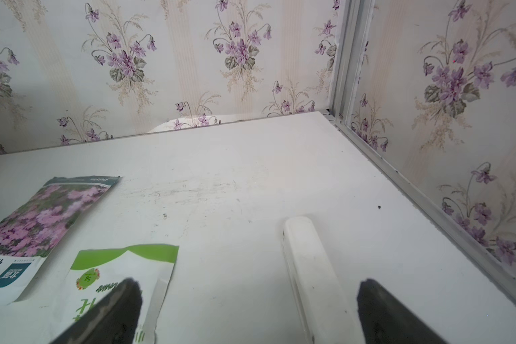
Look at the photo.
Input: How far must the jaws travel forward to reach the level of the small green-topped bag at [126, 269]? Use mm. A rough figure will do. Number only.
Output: 90
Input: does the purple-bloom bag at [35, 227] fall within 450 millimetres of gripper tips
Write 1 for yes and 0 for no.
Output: 1
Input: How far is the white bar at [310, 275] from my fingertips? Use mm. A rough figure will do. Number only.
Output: 95
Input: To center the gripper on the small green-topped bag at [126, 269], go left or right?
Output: left
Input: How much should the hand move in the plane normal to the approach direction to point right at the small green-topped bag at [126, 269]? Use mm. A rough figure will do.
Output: 116 to the left; 98 down
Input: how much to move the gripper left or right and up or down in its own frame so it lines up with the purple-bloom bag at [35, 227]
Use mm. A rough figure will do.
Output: 241 to the left; 91 down
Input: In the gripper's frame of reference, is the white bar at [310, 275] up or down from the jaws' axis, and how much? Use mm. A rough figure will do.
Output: 59 down
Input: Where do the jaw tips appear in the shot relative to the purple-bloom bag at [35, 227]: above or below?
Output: below
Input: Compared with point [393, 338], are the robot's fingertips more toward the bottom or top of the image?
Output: top
